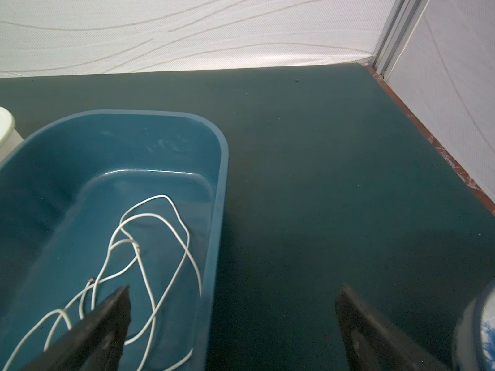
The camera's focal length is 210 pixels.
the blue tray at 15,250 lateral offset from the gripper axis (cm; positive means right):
-16
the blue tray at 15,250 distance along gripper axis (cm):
6
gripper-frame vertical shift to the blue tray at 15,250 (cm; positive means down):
3
